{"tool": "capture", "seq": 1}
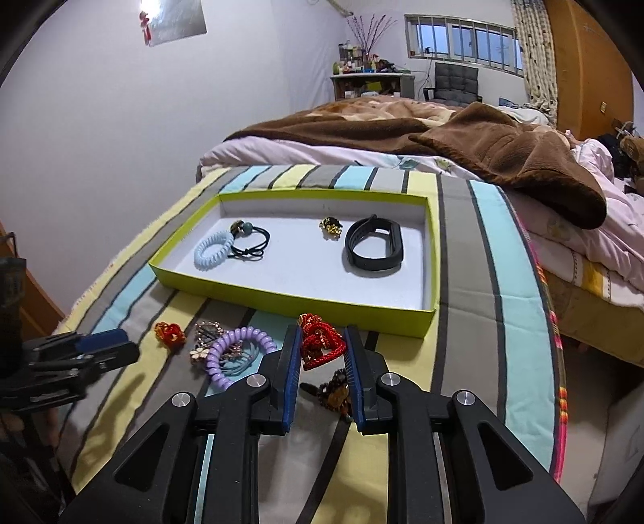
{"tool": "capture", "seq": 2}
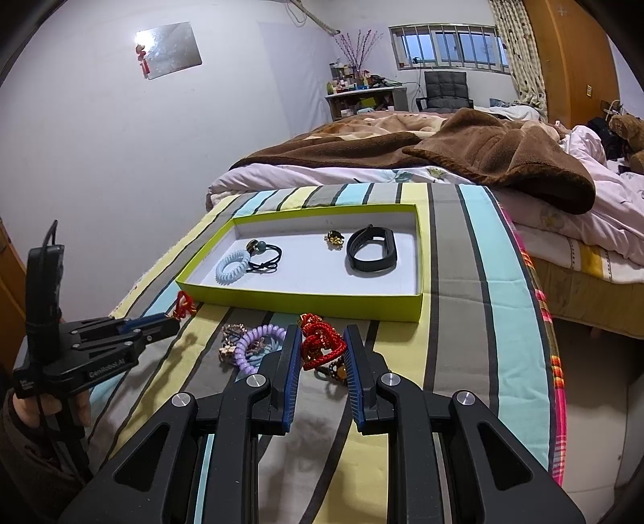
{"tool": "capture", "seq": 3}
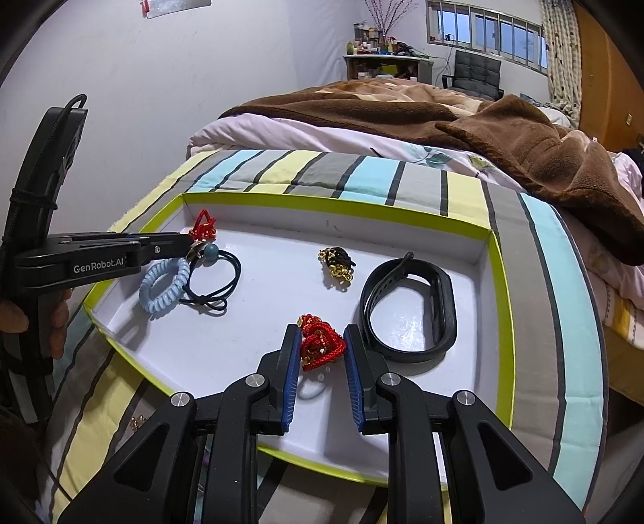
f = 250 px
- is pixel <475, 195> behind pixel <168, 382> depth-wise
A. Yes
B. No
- A
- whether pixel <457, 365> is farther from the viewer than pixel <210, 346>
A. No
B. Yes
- A
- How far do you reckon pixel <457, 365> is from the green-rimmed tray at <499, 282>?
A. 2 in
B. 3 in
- A
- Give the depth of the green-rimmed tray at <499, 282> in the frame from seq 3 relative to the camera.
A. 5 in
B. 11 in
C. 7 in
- A
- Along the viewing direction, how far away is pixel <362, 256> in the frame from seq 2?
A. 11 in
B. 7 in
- A
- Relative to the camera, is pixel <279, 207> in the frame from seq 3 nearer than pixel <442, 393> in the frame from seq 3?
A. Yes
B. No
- B
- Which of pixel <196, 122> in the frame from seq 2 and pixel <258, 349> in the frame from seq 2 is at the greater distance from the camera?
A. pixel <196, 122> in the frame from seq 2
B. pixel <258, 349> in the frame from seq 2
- A
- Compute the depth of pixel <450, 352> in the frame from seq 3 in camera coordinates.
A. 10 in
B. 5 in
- B
